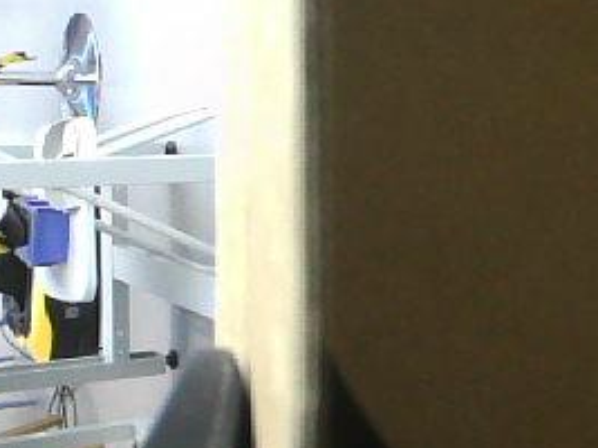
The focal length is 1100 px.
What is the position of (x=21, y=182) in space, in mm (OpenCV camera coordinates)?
(-416, -62, 1642)

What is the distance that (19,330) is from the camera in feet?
9.330

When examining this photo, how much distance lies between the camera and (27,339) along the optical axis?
2775 millimetres

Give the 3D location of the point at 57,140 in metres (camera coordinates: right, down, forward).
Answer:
(-0.458, -0.159, 2.074)

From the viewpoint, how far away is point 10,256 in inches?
107.09

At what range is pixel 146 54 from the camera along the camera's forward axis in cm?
262.6

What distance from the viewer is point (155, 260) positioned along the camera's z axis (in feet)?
7.390

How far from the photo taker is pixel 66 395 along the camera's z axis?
309.4 centimetres

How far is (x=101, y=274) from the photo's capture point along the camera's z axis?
2373 millimetres

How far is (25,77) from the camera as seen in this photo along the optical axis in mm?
3176

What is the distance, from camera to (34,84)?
3.141m
